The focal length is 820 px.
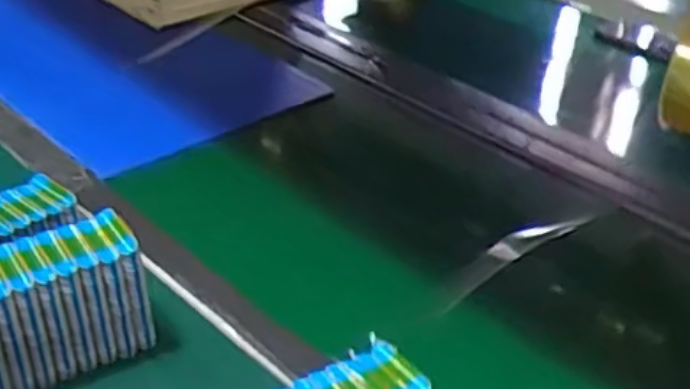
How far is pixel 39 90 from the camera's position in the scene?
1105 millimetres

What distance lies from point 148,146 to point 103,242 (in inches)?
19.62

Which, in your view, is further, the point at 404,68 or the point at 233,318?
the point at 404,68

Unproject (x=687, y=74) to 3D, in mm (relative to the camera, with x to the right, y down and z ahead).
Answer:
(329, -115, 788)

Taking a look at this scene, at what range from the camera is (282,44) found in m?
1.16

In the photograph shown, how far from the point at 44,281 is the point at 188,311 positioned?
0.469 ft

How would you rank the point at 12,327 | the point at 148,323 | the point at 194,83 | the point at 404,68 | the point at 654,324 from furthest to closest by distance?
the point at 404,68 → the point at 194,83 → the point at 654,324 → the point at 148,323 → the point at 12,327

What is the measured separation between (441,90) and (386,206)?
17.3 centimetres

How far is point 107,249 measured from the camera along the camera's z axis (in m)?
0.60

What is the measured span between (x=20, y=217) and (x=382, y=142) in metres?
0.51

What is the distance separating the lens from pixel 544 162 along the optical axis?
979 mm

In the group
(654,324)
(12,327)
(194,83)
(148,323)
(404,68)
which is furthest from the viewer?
(404,68)

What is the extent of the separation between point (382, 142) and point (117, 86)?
349 mm

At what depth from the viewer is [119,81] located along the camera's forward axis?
105.0cm

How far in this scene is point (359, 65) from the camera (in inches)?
45.79

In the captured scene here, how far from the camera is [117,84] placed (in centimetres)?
105.5

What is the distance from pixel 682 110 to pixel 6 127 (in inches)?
28.26

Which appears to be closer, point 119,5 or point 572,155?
point 572,155

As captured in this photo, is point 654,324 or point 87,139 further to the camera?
point 87,139

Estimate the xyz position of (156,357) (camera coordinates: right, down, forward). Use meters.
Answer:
(-0.148, 0.129, 0.646)

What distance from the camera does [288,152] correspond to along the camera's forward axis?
3.712 ft

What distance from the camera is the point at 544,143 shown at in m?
0.99

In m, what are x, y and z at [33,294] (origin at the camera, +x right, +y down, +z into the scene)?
(-0.215, 0.069, 0.570)
